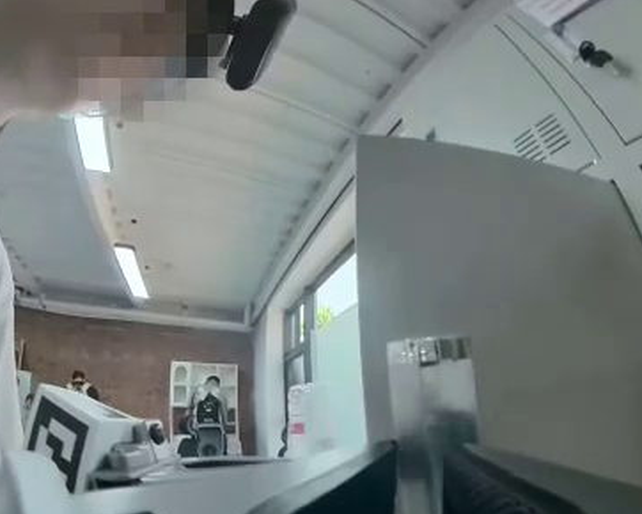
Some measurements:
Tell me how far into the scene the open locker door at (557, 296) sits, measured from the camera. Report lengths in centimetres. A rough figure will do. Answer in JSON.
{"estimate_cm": 11}
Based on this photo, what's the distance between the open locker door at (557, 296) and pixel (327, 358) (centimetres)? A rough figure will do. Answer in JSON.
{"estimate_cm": 254}
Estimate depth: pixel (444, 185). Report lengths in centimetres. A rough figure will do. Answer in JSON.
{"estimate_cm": 15}
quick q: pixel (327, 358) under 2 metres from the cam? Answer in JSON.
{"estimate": false}
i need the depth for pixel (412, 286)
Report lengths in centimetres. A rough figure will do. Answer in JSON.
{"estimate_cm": 13}
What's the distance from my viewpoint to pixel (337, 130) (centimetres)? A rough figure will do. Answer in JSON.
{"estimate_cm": 187}
